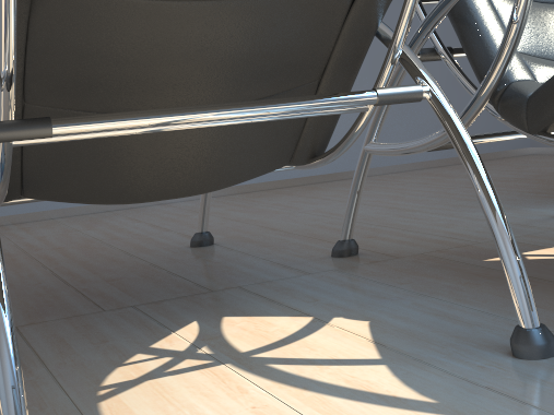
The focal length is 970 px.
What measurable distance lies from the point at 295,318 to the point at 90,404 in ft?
1.74

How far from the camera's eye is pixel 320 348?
1675 millimetres

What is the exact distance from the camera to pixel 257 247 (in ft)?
9.61

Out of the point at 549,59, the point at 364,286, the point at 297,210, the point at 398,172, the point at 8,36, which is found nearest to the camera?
the point at 8,36

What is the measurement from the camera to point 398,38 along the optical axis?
1626mm

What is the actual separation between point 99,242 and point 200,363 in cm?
182

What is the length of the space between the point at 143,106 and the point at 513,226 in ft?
4.77

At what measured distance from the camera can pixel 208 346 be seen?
1783 millimetres

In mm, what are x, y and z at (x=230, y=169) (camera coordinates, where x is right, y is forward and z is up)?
(-92, 1946, 76)

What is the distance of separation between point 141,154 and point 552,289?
0.85m

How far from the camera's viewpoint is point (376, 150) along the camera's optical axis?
233 centimetres

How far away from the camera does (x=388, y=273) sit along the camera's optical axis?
2287mm

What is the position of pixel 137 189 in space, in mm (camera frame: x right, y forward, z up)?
(-266, 1894, 36)

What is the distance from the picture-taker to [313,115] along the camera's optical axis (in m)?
1.72

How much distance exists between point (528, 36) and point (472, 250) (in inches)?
25.8

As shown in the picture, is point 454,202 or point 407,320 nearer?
point 407,320

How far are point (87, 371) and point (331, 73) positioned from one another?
2.27 ft

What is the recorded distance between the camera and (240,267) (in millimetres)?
2607

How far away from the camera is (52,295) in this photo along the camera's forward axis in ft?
8.16

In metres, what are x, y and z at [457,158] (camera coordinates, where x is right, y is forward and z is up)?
(0.98, 5.21, 0.26)

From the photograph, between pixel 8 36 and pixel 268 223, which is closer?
pixel 8 36

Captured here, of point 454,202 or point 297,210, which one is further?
point 297,210

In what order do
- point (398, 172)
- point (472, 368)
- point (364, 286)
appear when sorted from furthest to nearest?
point (398, 172), point (364, 286), point (472, 368)
